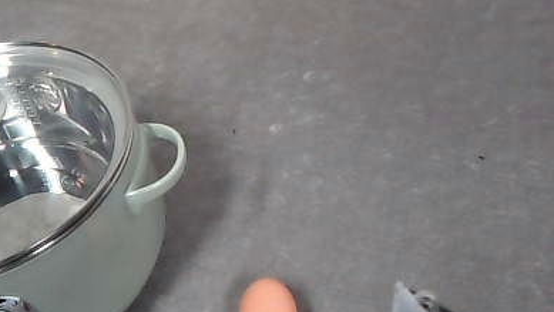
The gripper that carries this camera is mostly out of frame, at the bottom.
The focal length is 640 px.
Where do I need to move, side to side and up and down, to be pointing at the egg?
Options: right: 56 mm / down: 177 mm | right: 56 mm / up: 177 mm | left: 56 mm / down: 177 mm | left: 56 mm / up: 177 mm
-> right: 56 mm / down: 177 mm
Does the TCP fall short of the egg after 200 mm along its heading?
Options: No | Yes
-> Yes
